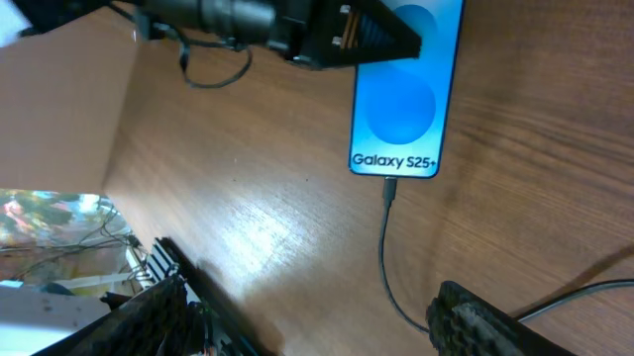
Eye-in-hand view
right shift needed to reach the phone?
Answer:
Yes
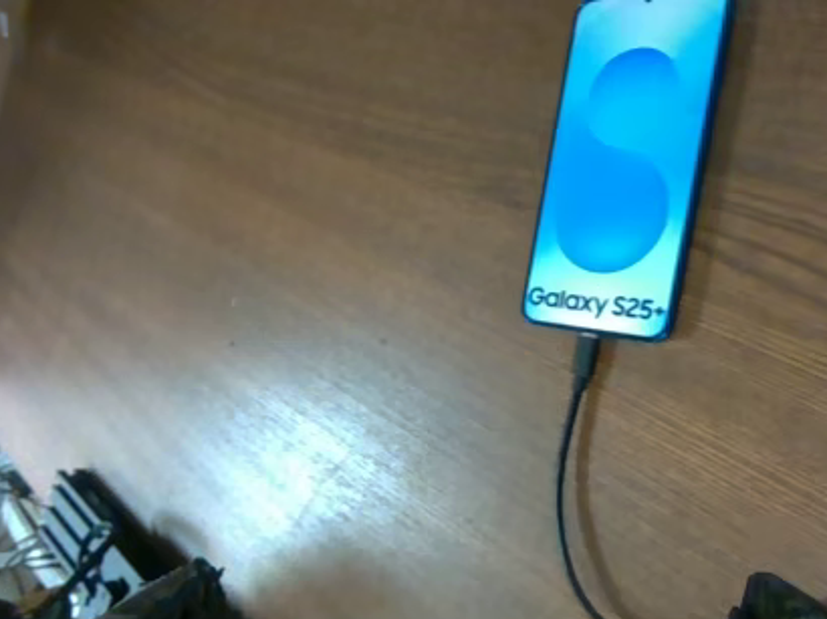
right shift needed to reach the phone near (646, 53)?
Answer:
Yes
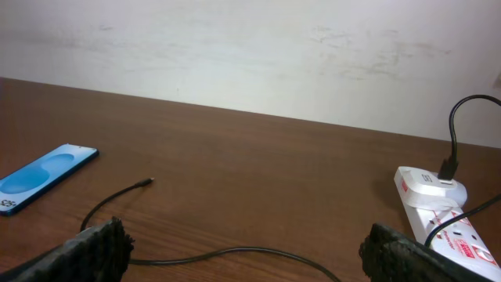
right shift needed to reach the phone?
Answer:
No
